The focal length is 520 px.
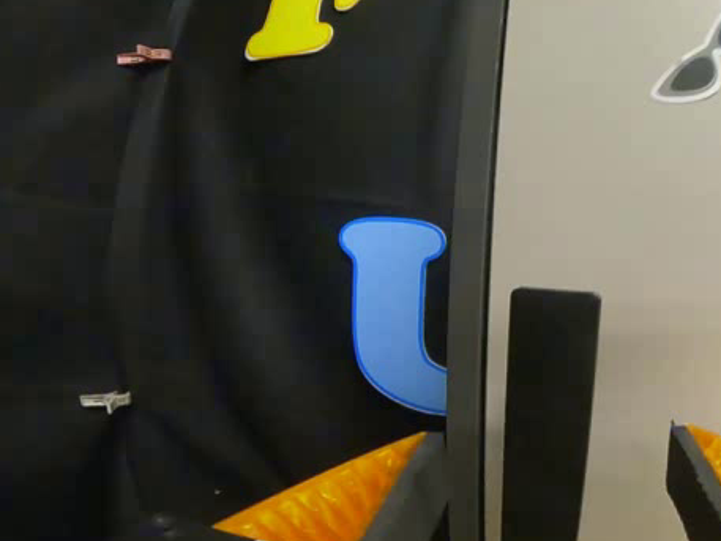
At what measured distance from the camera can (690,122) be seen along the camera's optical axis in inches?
5.82

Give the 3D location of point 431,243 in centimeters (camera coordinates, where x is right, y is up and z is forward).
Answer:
(9.3, 4.0, 66.1)

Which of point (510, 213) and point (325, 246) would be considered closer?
point (510, 213)

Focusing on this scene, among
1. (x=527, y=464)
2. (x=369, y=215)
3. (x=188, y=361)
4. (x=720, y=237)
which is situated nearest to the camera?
(x=720, y=237)

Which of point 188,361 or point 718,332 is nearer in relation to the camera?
point 718,332

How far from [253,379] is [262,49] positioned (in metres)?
0.621

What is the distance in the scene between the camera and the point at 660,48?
0.499 feet

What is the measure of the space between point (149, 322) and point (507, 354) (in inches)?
34.67

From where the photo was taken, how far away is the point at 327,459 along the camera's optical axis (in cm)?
77.6

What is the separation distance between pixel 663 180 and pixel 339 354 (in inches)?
24.60

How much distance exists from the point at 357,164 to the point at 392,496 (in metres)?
0.641

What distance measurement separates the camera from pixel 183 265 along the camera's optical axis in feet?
2.877

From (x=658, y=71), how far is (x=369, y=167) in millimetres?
565

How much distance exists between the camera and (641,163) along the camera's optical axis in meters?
0.160

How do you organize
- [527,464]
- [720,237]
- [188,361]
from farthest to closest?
[188,361], [527,464], [720,237]

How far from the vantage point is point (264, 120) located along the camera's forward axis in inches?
31.30

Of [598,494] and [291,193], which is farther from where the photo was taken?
[291,193]

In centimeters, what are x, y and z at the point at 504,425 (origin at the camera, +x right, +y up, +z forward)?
(5.3, -7.1, 18.8)

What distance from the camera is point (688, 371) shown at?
0.152 meters

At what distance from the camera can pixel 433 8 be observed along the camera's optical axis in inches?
26.18

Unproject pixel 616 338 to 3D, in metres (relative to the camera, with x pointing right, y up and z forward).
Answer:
(0.092, -0.031, 0.168)

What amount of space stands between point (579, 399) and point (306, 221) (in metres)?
0.620

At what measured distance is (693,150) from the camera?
5.82 inches
